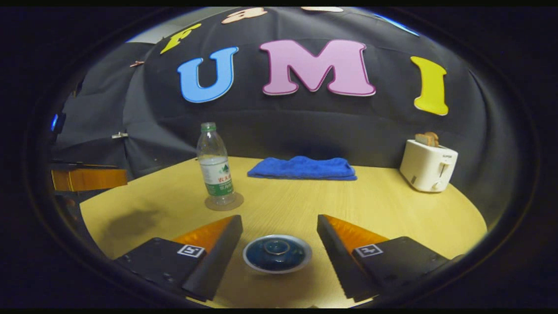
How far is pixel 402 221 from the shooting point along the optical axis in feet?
0.754

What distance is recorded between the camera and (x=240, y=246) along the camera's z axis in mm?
216

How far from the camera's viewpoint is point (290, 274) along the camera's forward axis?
6.20 inches

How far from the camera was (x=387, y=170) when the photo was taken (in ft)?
1.653

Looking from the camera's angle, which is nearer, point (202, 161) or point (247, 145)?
point (202, 161)

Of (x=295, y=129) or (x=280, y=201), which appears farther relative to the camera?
(x=295, y=129)

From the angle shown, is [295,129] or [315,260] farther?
[295,129]

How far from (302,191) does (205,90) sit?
1.908 feet

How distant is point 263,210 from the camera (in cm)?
32.3

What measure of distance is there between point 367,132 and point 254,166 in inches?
17.44

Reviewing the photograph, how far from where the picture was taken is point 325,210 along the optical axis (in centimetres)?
31.5

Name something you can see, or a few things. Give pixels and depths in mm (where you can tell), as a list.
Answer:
- dark blue teacup [277, 253]
- white toaster [428, 165]
- bottle [215, 170]: 309 mm
- folded blue towel [303, 168]: 512 mm
- wooden table [388, 212]: 273 mm

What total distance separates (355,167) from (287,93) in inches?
15.58

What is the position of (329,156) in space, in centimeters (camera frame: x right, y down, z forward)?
(18.9, -0.3, 57.5)

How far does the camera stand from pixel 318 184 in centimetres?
44.2

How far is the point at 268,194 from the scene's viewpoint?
395mm

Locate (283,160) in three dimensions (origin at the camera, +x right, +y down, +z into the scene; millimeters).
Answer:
(16, 17, 581)

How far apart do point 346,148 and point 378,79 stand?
31.3cm
